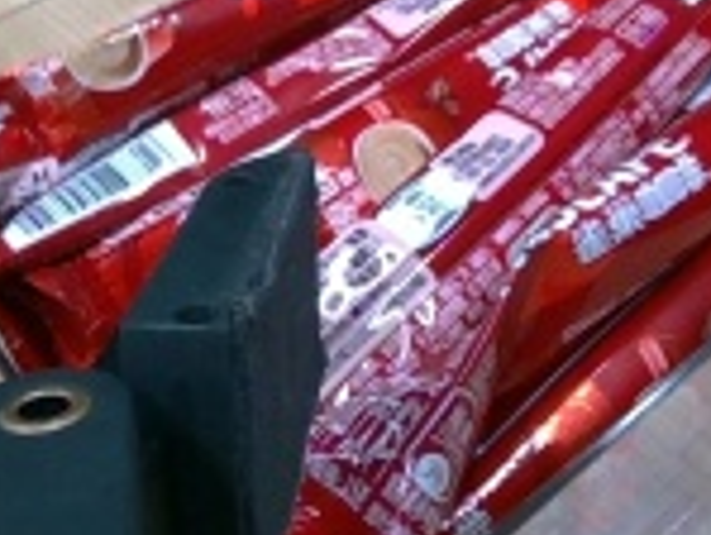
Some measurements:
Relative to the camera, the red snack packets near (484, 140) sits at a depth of 6 inches.
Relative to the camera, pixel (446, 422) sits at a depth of 5 inches.
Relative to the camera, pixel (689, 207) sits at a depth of 5 inches.
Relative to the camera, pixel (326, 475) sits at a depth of 5 inches.
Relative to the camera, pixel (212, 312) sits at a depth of 3 inches.
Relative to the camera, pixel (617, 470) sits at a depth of 5 inches.
